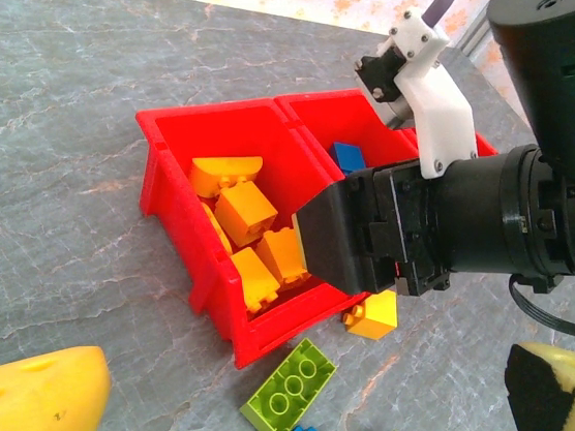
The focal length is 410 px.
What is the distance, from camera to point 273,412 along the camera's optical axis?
0.833 feet

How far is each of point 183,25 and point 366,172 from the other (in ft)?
1.346

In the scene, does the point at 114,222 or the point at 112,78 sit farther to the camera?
the point at 112,78

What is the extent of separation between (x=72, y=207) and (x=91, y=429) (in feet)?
0.831

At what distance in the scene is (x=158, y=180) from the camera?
11.60 inches

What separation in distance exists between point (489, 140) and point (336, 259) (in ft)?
1.775

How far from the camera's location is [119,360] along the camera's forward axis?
0.852 feet

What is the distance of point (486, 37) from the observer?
829 mm

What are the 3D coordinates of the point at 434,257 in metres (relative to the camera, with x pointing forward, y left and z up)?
(0.191, -0.070, -0.020)

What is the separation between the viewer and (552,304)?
45.5 centimetres

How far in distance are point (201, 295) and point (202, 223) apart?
57 millimetres

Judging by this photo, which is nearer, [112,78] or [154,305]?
[154,305]

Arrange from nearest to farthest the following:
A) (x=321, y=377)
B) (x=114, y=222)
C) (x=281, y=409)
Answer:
(x=281, y=409)
(x=321, y=377)
(x=114, y=222)

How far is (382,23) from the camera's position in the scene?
73.7cm

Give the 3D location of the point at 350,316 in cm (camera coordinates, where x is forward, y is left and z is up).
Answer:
(32.6, -5.0, -8.2)

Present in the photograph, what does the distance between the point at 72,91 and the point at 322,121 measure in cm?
23.2

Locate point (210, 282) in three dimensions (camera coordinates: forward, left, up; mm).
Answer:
(263, 49, -43)

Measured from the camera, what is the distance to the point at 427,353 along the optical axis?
13.77 inches

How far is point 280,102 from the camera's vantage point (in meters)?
0.346

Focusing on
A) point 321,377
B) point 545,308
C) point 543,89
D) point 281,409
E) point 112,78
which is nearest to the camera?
point 543,89

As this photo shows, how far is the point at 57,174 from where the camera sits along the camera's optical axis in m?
0.320

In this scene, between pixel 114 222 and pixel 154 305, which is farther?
pixel 114 222

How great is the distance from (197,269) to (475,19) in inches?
32.34
